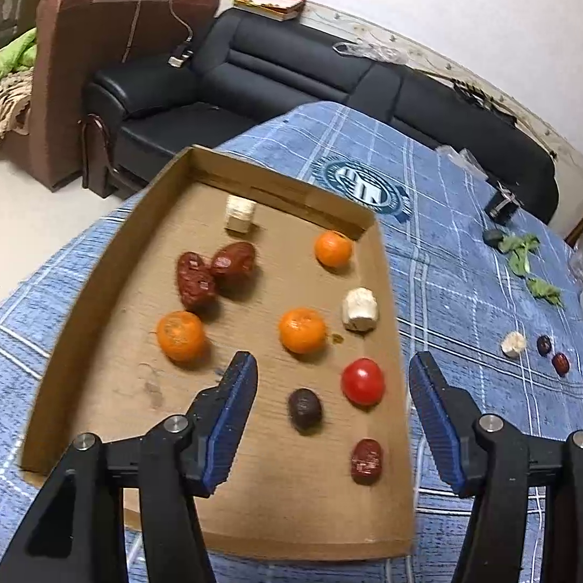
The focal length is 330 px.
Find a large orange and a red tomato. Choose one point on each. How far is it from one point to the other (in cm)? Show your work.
Large orange: at (301, 326), depth ~ 21.6 cm
Red tomato: at (363, 386), depth ~ 20.9 cm
Offset in the image plane ~ 5.7 cm
Depth offset = 21.6 - 20.9 = 0.7 cm
Distance = sqrt(offset in the image plane**2 + depth offset**2) = sqrt(5.7**2 + 0.7**2) = 5.7 cm
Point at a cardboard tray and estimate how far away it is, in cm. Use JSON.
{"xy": [289, 500], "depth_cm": 15.6}
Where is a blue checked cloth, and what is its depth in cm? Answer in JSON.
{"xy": [459, 299], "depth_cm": 36.0}
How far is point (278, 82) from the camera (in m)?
1.264
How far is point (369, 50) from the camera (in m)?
1.183
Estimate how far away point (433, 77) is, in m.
1.310
